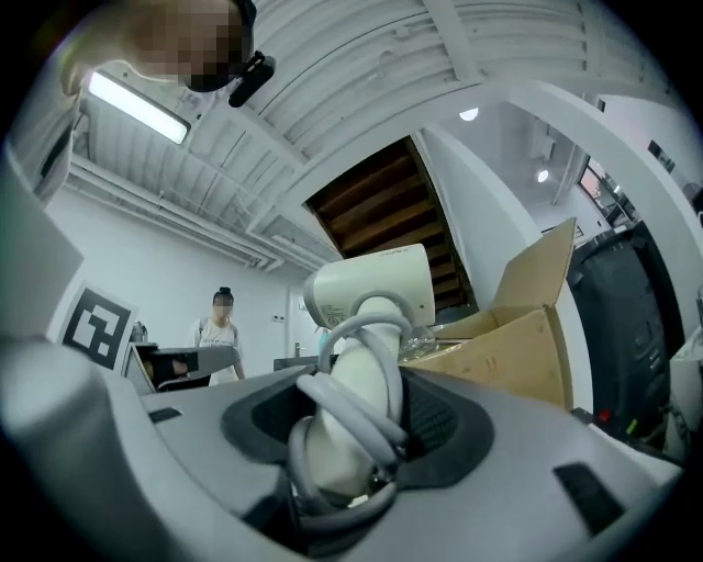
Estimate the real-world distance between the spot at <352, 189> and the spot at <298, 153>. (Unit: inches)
25.5 in
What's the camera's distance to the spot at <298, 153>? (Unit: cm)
128.3 cm
